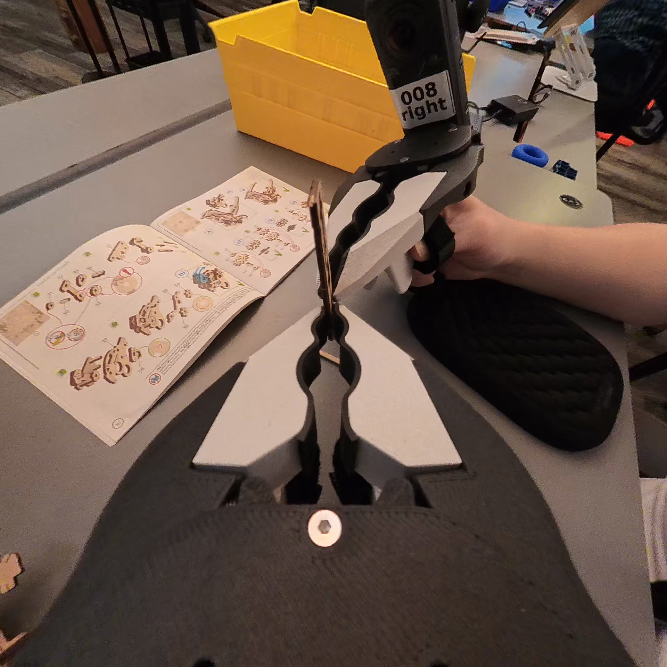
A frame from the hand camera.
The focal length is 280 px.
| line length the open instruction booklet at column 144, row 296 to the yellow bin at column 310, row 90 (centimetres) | 28.8 |
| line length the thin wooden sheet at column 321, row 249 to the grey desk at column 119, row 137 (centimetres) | 40.7 |
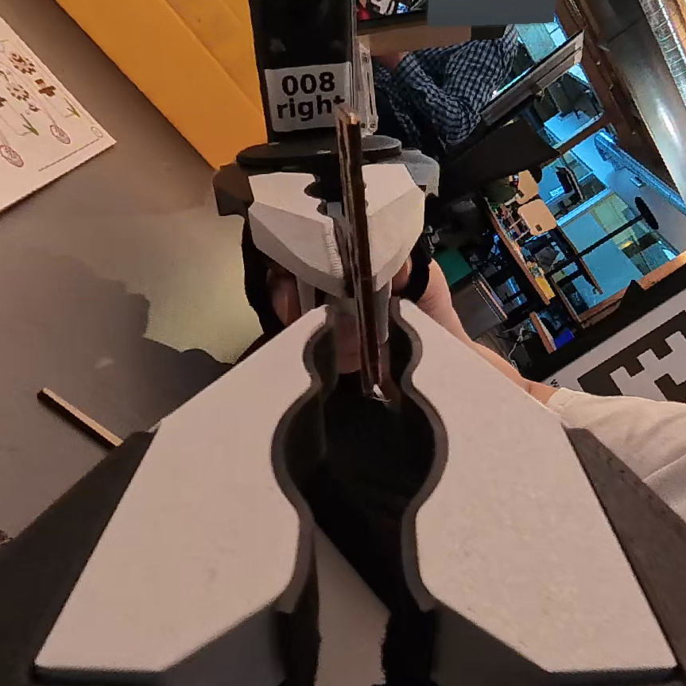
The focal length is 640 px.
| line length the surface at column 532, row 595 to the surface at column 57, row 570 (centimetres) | 5.4 |
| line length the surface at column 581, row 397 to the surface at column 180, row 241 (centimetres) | 35.7 |
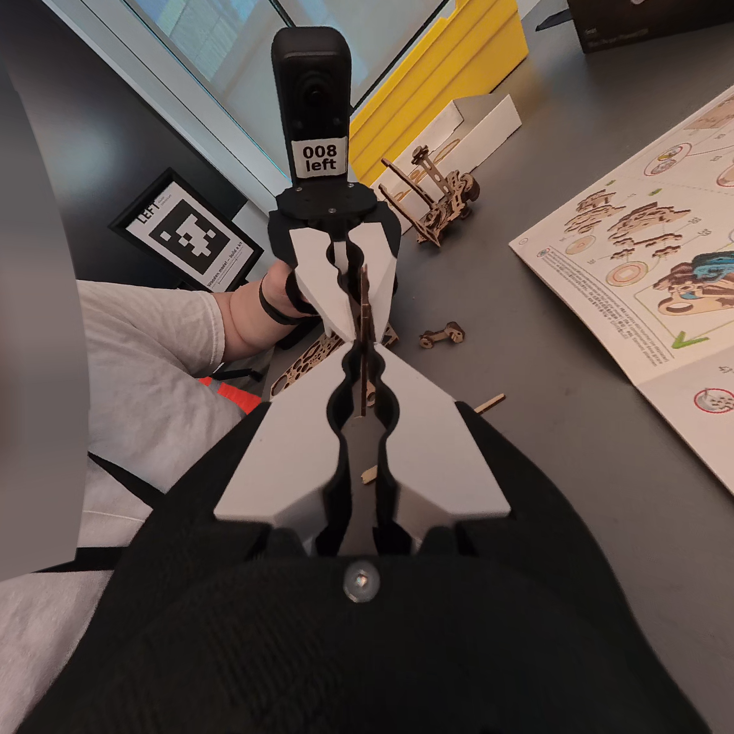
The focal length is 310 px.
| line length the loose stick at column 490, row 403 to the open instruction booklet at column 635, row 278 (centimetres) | 8.6 |
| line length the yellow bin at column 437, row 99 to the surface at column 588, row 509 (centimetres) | 56.0 |
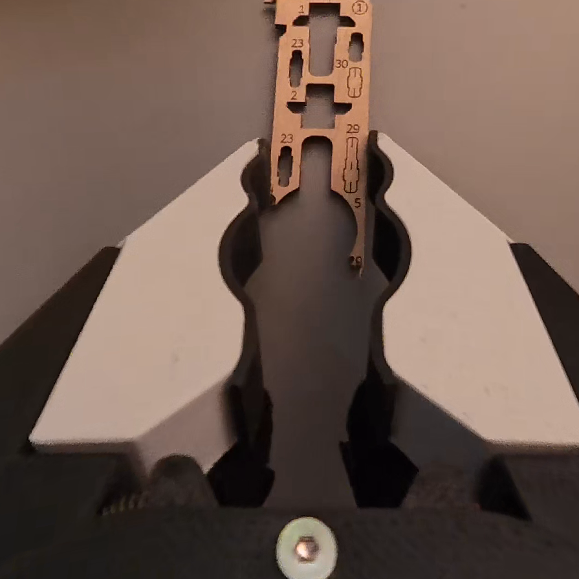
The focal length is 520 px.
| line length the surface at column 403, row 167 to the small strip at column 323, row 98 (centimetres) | 5.3 |
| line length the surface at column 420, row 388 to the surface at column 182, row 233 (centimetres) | 5.2 |
